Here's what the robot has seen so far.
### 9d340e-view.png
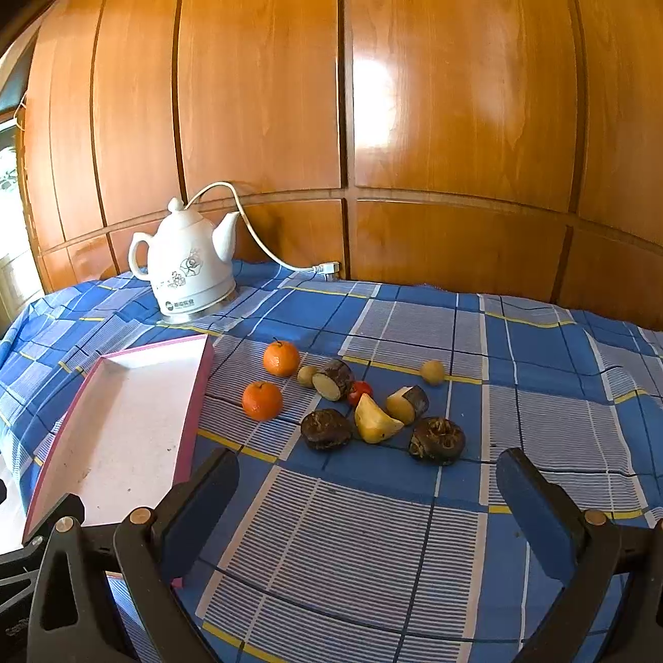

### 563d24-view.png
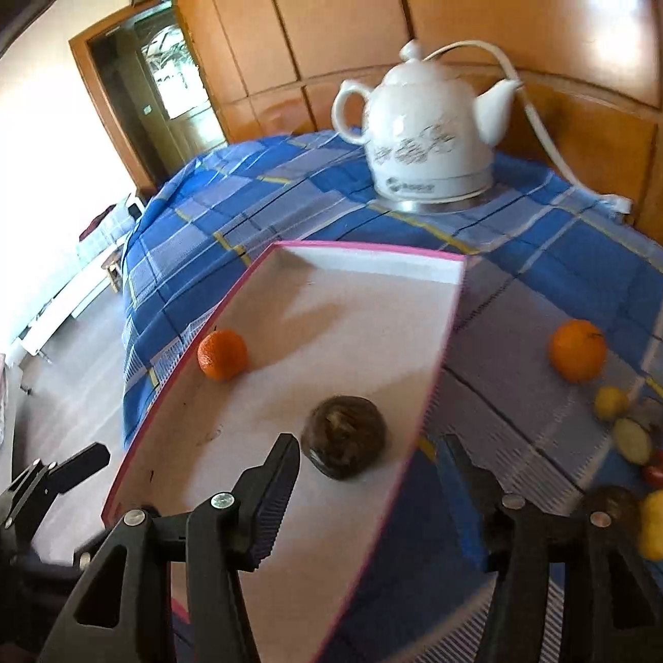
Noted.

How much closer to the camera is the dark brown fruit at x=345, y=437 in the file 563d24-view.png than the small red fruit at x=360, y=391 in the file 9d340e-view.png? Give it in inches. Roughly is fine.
6 in
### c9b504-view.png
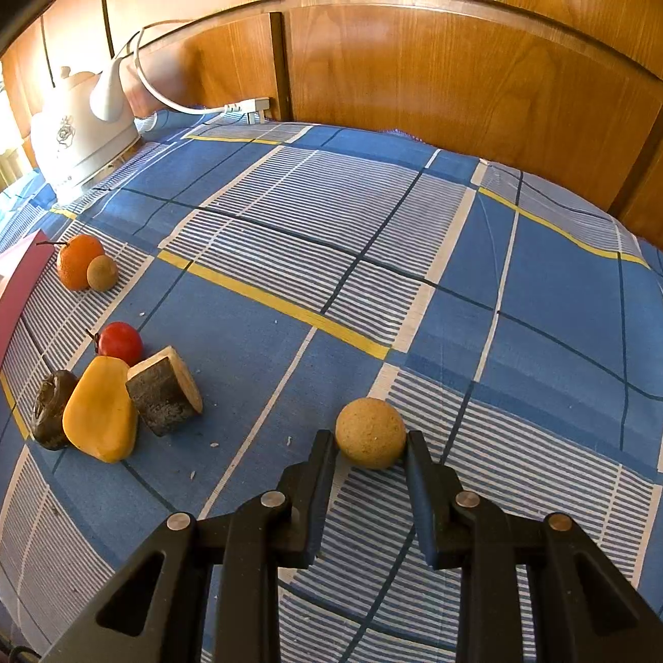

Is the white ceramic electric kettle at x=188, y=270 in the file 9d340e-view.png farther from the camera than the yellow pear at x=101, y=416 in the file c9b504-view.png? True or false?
true
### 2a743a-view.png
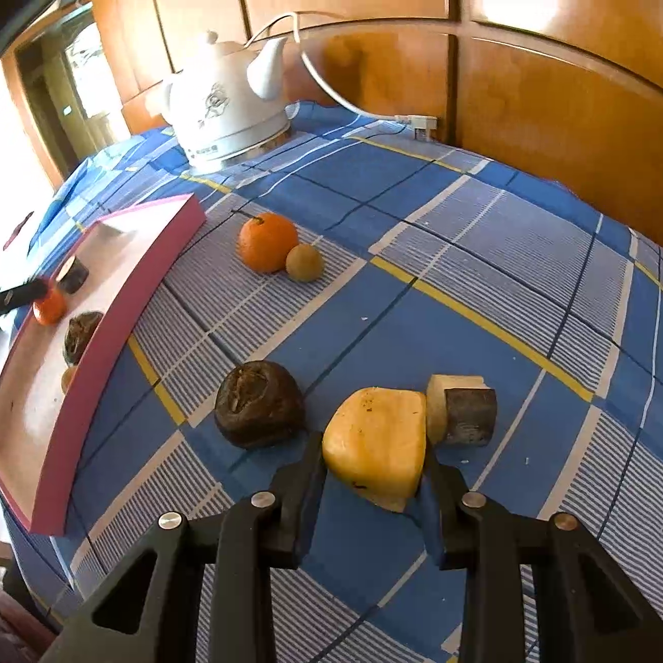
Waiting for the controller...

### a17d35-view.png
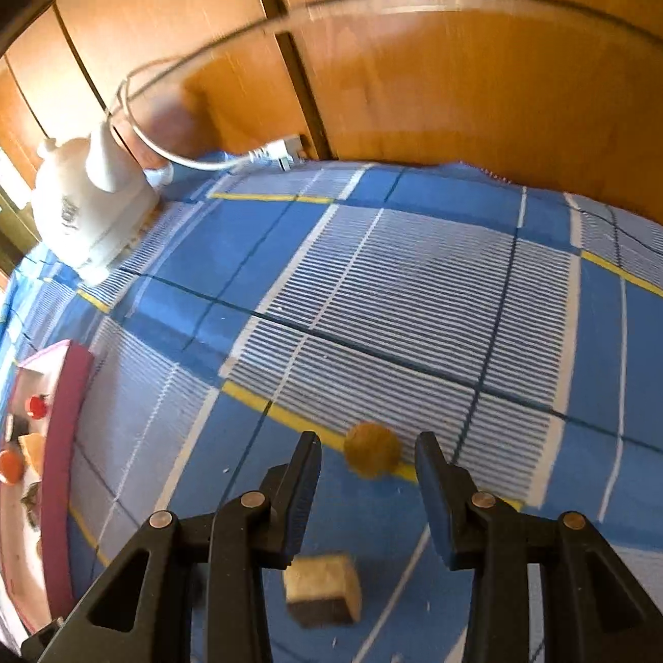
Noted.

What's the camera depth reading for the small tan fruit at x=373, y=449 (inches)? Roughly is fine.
approx. 5 in
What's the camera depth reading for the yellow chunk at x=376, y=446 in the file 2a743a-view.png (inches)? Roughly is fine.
approx. 4 in
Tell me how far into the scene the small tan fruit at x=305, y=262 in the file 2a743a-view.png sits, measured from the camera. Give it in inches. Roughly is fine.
approx. 7 in
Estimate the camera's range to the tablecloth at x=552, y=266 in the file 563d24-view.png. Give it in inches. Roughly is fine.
approx. 9 in
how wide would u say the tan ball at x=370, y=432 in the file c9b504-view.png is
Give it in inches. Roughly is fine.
approx. 1 in
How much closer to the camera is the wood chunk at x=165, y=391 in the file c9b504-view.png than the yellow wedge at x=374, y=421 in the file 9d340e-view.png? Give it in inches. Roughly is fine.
6 in
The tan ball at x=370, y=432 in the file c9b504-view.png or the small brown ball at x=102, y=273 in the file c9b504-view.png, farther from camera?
the small brown ball
